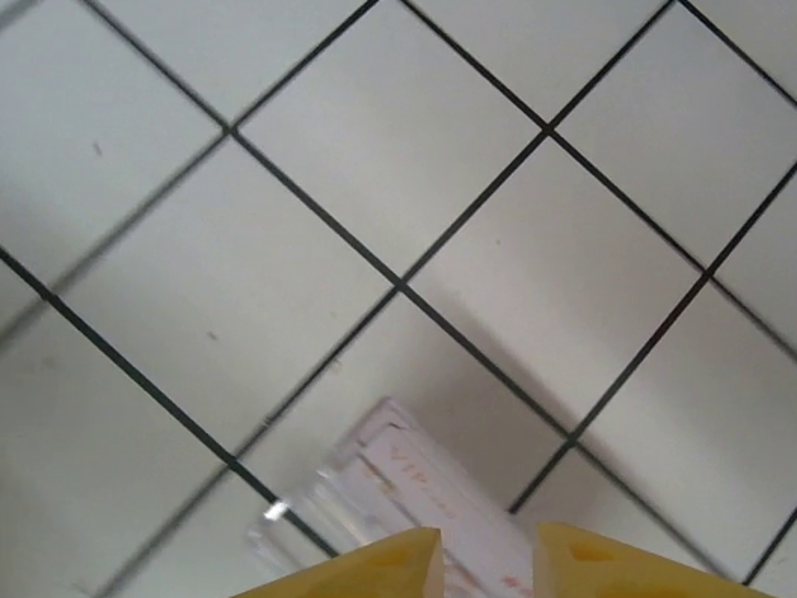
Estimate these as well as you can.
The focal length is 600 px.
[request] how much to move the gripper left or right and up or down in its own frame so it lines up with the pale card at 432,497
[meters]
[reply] left 0.016 m and down 0.062 m
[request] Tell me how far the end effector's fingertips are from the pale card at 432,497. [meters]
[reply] about 0.105 m
